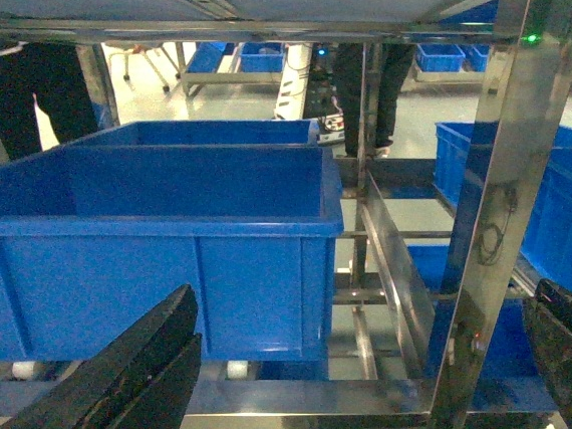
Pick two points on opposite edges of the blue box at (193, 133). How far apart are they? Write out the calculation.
Physical span ≈ 48.0 cm
Edges: (96, 133), (317, 133)
Span in pixels = 317 − 96 = 221 px
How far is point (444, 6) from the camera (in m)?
0.35
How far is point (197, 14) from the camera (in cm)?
41.7
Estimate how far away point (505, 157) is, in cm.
26.0
